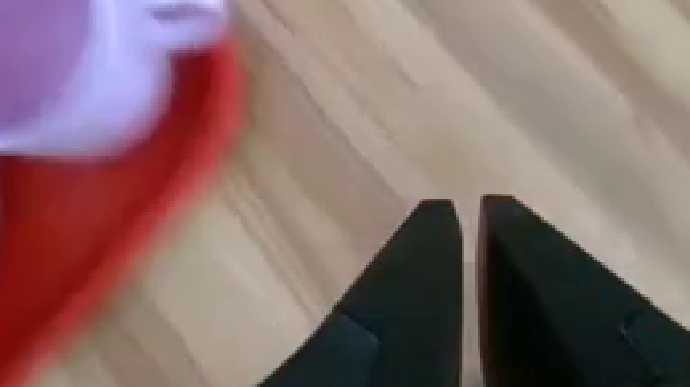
What's the 3D distance pixel <301, 72> to pixel <43, 91>, in inches? Just the number. Answer: 4.5
How far back from the lens is pixel <380, 27>, in inches? Just the number. Answer: 15.1
Please compute the straight-line distance between pixel <65, 202> and pixel <609, 27>. [inches] Just the number. Answer: 10.0
Work out how far pixel <301, 72> is from the camera's viewpoint. [inches] Just the number. Answer: 15.3
How far is pixel <43, 91> from where the picture was taken, in inches? Just the number. Answer: 15.3
